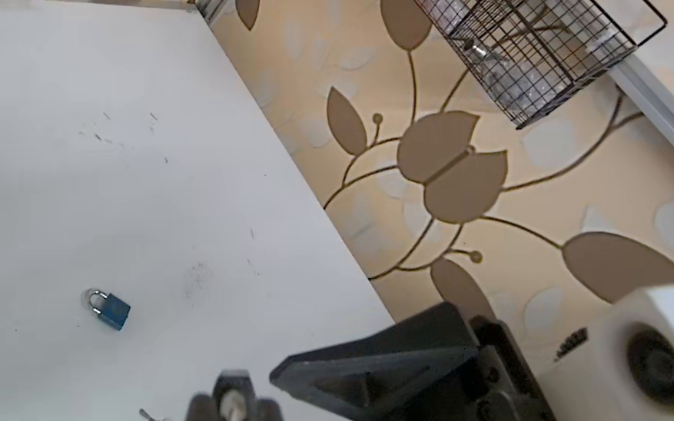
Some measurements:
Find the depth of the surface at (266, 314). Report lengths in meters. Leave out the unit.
0.621
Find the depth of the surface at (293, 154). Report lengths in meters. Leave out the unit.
0.908
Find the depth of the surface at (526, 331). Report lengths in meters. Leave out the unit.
0.782
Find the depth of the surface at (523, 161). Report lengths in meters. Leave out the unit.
0.732
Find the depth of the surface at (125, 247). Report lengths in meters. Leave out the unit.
0.522
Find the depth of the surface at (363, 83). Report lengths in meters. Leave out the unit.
0.815
